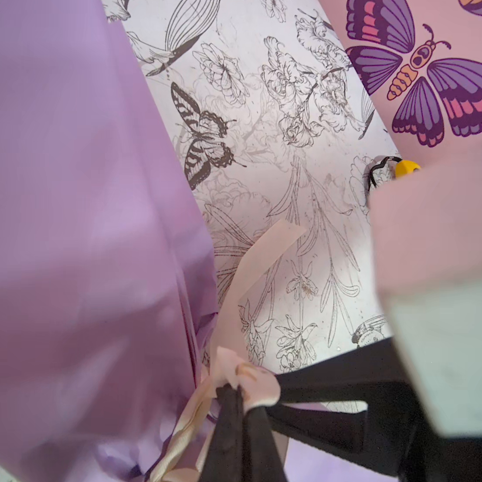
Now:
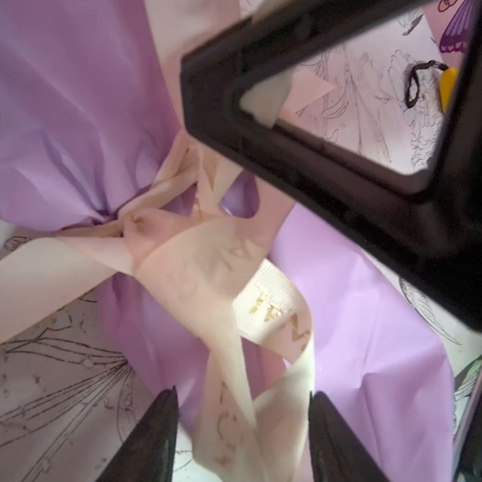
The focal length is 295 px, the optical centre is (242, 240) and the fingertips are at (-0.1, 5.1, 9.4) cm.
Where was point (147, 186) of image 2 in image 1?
[168, 439]
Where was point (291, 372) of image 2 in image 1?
out of view
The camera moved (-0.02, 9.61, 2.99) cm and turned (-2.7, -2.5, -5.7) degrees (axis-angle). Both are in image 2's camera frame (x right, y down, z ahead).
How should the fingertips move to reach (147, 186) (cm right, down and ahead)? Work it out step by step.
Same point in image 1: (168, 439)
Lens distortion: small, but non-square pixels can throw off triangulation
Depth by eye ≈ 11.0 cm
Right of the camera = (x - centre x) · depth / focal length = (147 - 242) · 11.0 / 295 = -3.5 cm
Down from the camera = (y - centre y) · depth / focal length = (186 - 240) · 11.0 / 295 = -2.0 cm
Offset = (right, down, depth) - fingertips = (-3.5, -2.0, 11.0) - (-0.1, 5.1, 9.4) = (-3.4, -7.1, 1.6) cm
Would closing now pinch that exact spot? no
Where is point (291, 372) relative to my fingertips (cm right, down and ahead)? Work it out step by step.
Same point in image 1: out of view, so can't triangulate
Depth by eye ≈ 9.8 cm
Right of the camera ≈ 1.7 cm
Down from the camera ≈ 4.1 cm
Offset = (right, down, depth) - fingertips = (1.7, 4.1, 9.8) - (-0.1, 5.1, 9.4) = (1.8, -1.0, 0.4) cm
Would closing now pinch that exact spot? maybe
